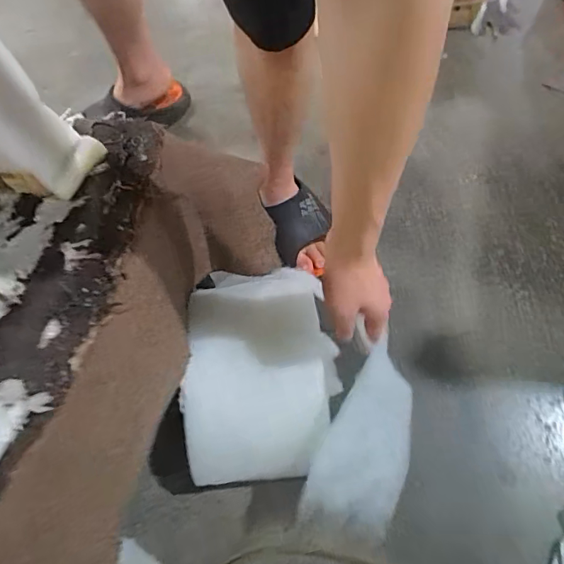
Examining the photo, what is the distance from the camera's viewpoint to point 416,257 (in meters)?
0.749

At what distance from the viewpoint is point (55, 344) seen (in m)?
0.340

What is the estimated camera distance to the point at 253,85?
549 millimetres

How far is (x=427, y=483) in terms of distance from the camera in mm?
593

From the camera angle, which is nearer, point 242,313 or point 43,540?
point 43,540

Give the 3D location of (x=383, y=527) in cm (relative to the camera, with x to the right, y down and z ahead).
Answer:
(13.3, 32.1, 56.6)

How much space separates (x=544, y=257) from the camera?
28.47 inches

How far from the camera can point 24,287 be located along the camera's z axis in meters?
0.367

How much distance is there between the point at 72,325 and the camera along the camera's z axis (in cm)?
34.7

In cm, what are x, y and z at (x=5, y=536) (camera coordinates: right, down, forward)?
(-18.0, 16.5, 28.1)

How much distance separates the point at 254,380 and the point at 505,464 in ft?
1.215

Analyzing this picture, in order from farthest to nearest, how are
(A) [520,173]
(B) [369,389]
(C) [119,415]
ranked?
(A) [520,173], (B) [369,389], (C) [119,415]

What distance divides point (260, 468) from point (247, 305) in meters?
0.201

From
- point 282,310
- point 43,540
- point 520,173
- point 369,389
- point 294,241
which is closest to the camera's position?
point 43,540

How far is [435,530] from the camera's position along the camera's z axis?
566 millimetres

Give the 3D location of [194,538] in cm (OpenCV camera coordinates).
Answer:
(-12.0, 35.1, 59.3)

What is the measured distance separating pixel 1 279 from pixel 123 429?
166 mm

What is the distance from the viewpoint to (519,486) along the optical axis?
0.582 m

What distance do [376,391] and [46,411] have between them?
35.3 centimetres

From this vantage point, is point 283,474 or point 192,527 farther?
point 192,527

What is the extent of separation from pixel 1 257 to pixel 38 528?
0.727ft

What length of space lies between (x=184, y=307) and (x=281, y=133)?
27.8 cm
